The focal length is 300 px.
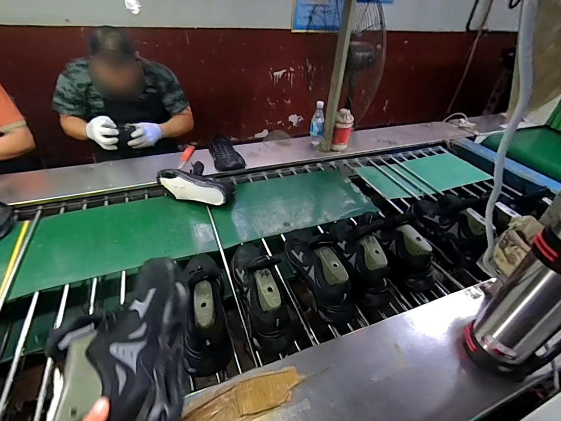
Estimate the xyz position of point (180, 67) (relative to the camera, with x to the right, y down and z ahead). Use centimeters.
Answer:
(-77.5, -110.6, 229.2)

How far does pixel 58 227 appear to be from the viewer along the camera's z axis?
99.7 centimetres

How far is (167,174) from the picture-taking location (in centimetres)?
110.7

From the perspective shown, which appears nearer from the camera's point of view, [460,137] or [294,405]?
[294,405]

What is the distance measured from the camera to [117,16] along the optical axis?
77.69 inches

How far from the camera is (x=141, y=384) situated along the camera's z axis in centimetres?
40.7

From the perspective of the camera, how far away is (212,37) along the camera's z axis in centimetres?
230.5

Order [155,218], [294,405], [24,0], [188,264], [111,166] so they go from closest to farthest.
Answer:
1. [294,405]
2. [188,264]
3. [155,218]
4. [111,166]
5. [24,0]

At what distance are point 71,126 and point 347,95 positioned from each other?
4.700 feet

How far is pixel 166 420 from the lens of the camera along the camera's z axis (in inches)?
15.48

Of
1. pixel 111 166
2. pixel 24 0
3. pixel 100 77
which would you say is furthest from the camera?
pixel 24 0

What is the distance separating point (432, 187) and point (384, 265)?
0.818 m

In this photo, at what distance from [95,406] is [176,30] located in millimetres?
2431

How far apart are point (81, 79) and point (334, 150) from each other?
1222 mm

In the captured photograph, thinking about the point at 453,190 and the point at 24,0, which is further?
the point at 24,0

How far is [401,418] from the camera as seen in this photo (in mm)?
571

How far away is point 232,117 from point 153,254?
2.003 m

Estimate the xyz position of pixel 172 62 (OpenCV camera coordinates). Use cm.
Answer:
(-82.0, -112.6, 225.2)

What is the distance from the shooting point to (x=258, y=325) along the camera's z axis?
0.674 m

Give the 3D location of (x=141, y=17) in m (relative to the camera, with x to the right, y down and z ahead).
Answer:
(-0.969, -1.338, 2.060)

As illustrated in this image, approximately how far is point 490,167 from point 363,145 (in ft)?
2.348

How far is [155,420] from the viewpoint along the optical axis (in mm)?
390
